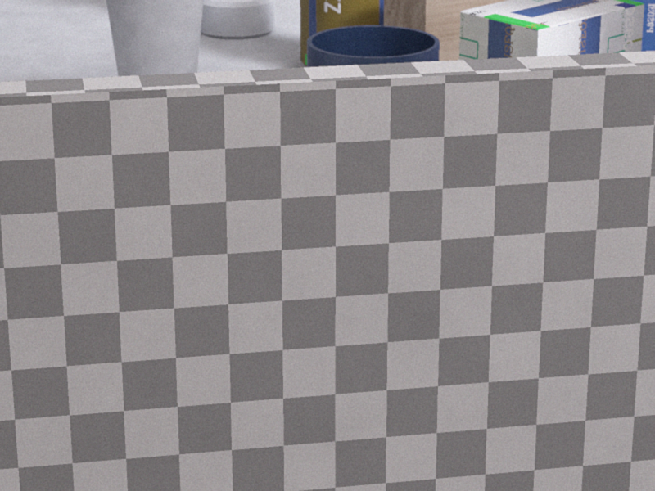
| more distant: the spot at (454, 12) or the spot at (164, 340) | the spot at (454, 12) |
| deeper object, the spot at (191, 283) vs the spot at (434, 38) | the spot at (434, 38) |
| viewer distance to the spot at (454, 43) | 1.4 m |
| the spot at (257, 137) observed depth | 0.6 m |
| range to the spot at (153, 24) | 1.3 m |
